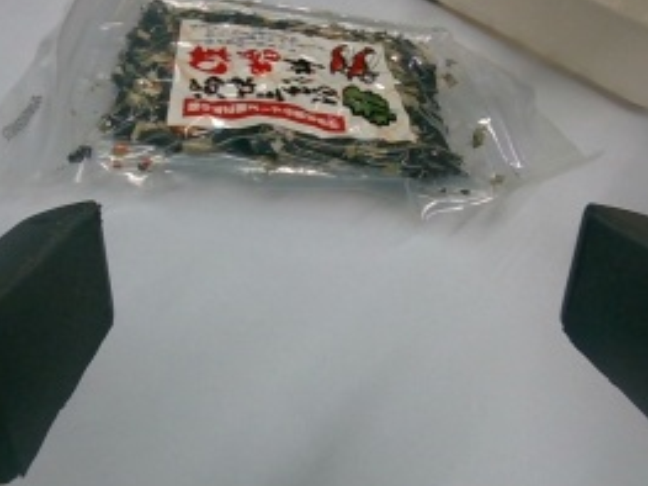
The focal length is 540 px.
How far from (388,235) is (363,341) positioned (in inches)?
2.31

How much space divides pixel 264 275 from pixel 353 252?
4.1 centimetres

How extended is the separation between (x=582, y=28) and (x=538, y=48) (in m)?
0.033

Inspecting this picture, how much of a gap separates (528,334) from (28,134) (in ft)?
0.750

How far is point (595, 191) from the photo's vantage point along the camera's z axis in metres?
0.298

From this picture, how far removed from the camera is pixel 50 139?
0.225 m

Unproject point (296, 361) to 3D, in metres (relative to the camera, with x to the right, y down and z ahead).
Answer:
(-0.010, 0.042, 0.189)

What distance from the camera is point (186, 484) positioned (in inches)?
6.04

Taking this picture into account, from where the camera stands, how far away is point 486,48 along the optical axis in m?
0.391

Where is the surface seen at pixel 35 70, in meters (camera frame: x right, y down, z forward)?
(-0.147, -0.088, 0.267)

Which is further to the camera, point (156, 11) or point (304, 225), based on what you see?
point (156, 11)

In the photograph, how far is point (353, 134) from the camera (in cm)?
25.9

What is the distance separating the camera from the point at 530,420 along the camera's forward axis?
7.61 inches

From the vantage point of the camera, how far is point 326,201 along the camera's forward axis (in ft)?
0.817

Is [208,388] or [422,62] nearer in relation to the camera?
[208,388]

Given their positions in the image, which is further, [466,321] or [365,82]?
[365,82]

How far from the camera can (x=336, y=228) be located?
238 millimetres
